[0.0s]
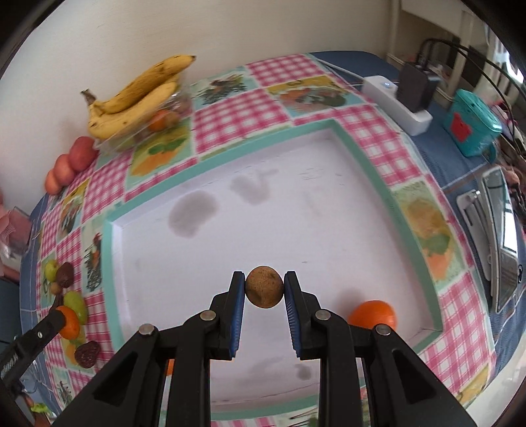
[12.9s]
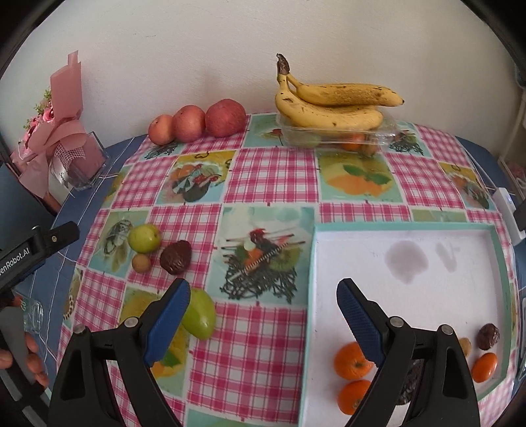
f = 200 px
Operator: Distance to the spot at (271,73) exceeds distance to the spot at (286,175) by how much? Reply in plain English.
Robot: It's 4.6 cm deeper.
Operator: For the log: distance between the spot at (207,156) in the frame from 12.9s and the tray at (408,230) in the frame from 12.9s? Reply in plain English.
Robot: Best guess: 32.7 cm.
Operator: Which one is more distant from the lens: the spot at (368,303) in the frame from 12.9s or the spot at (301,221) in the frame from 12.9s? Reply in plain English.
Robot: I think the spot at (301,221) in the frame from 12.9s.
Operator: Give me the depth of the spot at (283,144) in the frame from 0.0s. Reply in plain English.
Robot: Maybe 20.1 cm.
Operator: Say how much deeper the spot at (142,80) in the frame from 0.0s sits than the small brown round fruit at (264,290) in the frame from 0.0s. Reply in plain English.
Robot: Estimated 11.0 cm.
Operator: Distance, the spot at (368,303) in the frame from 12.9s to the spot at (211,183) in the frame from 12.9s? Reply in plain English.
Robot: Best guess: 26.5 cm.
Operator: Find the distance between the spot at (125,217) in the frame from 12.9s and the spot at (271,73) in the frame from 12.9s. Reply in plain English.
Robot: Looks like 38.9 cm.
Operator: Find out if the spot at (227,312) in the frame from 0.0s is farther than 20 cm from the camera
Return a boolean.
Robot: false
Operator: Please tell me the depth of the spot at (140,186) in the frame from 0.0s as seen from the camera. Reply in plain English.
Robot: About 23.7 cm from the camera.
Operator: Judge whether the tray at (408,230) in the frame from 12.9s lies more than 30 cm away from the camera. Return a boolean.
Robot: false
